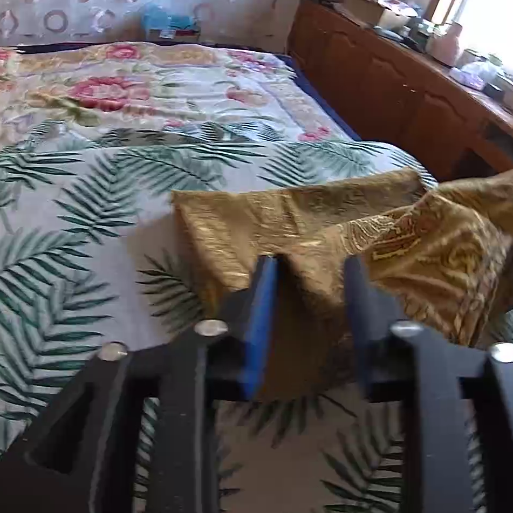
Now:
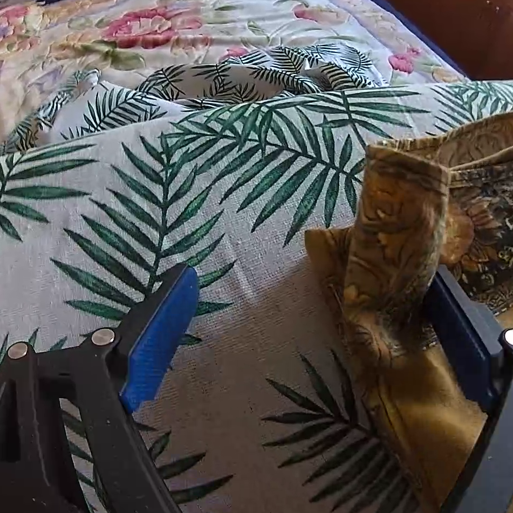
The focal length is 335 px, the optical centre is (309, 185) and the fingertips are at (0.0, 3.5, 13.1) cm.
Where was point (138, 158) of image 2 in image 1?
[103, 162]
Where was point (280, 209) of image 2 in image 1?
[166, 190]
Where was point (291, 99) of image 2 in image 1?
[184, 146]
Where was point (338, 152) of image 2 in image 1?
[201, 171]
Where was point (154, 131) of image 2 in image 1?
[111, 152]
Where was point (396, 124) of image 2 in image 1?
[241, 161]
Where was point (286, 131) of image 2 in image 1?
[176, 159]
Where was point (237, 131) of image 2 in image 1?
[152, 157]
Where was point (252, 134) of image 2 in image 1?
[159, 159]
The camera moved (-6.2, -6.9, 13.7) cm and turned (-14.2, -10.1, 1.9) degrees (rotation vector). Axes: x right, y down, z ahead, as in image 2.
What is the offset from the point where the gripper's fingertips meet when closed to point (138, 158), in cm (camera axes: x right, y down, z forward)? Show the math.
In image 1: (103, 162)
Lens distortion: significant, but it mostly cancels in the depth
Corrected for the turn = (103, 162) rotated by (14.2, 10.1, -1.9) degrees = (168, 87)
Parallax in y = 87 - 158 = -71 px
Pixels from centre = 87 - 185 = -98 px
Depth = (focal length * move down - pixels from centre * move ahead) / parallax = (335 * (-6.9) - (-98) * 13.7) / (-71) = (-2311.5 - (-1342.6)) / (-71) = -968.9 / (-71) = 13.6 cm
Right of the camera ~ -7.6 cm
Down from the camera ~ -1.2 cm
From the fingertips = (right, down, depth) - fingertips = (-7.6, -1.2, 13.6) - (0.0, 3.5, 13.1) = (-7.6, -4.7, 0.5) cm
Between the fingers? no
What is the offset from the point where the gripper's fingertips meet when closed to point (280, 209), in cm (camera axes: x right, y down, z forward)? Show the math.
In image 1: (166, 190)
Lens distortion: small
Corrected for the turn = (166, 190) rotated by (14.2, 10.1, -1.9) degrees = (228, 111)
Parallax in y = 111 - 209 = -98 px
Pixels from centre = 111 - 185 = -74 px
Depth = (focal length * move down - pixels from centre * move ahead) / parallax = (335 * (-6.9) - (-74) * 13.7) / (-98) = (-2311.5 - (-1013.8)) / (-98) = -1297.7 / (-98) = 13.2 cm
Right of the camera = (x - centre x) * depth / focal length = (280 - 309) * 13.2 / 335 = -1.1 cm
Down from the camera = (y - centre y) * depth / focal length = (209 - 185) * 13.2 / 335 = 0.9 cm
From the fingertips = (right, down, depth) - fingertips = (-1.1, 0.9, 13.2) - (0.0, 3.5, 13.1) = (-1.1, -2.6, 0.1) cm
Between the fingers? no
